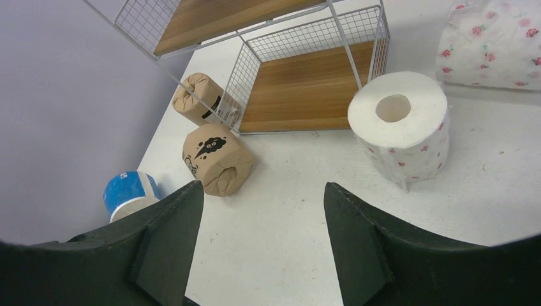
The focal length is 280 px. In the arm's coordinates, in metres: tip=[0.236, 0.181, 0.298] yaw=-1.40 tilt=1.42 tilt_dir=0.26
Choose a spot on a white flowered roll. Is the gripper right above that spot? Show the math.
White flowered roll: at (489, 50)
Going straight down, the gripper lands at: (380, 260)
Offset right in the picture ~ 0.186 m
Offset up in the picture ~ 0.210 m
Picture right, in the arm's axes = (cos(yaw), sin(yaw)) = (cos(-1.40), sin(-1.40)) = (0.170, -0.985)
Picture up, in the arm's axes = (-sin(yaw), cos(yaw)) = (0.985, 0.170)
Move = offset right * picture right + offset up * picture up = 0.186 * (0.170, -0.985) + 0.210 * (0.985, 0.170) = (0.238, -0.148) m
Goal = tip + move = (0.236, 0.181) + (0.238, -0.148) = (0.474, 0.033) m
Distance to move = sqrt(0.238**2 + (-0.148)**2) = 0.280 m
Lined up (within 0.02 m)? 0.280 >= 0.02, so no
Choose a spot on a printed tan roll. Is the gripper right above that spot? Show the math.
Printed tan roll: at (219, 159)
Going straight down, the gripper lands at: (380, 260)
Offset right in the picture ~ -0.220 m
Offset up in the picture ~ 0.173 m
Picture right, in the arm's axes = (cos(yaw), sin(yaw)) = (cos(-1.40), sin(-1.40)) = (0.170, -0.985)
Picture up, in the arm's axes = (-sin(yaw), cos(yaw)) = (0.985, 0.170)
Move = offset right * picture right + offset up * picture up = -0.220 * (0.170, -0.985) + 0.173 * (0.985, 0.170) = (0.133, 0.246) m
Goal = tip + move = (0.236, 0.181) + (0.133, 0.246) = (0.369, 0.427) m
Distance to move = sqrt(0.133**2 + 0.246**2) = 0.280 m
Lined up (within 0.02 m)? 0.280 >= 0.02, so no
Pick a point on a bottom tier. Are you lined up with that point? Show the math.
Bottom tier: at (305, 89)
Going straight down, the gripper lands at: (380, 260)
Offset right in the picture ~ -0.080 m
Offset up in the picture ~ 0.331 m
Picture right, in the arm's axes = (cos(yaw), sin(yaw)) = (cos(-1.40), sin(-1.40)) = (0.170, -0.985)
Picture up, in the arm's axes = (-sin(yaw), cos(yaw)) = (0.985, 0.170)
Move = offset right * picture right + offset up * picture up = -0.080 * (0.170, -0.985) + 0.331 * (0.985, 0.170) = (0.312, 0.135) m
Goal = tip + move = (0.236, 0.181) + (0.312, 0.135) = (0.548, 0.316) m
Distance to move = sqrt(0.312**2 + 0.135**2) = 0.340 m
Lined up (within 0.02 m)? 0.340 >= 0.02, so no
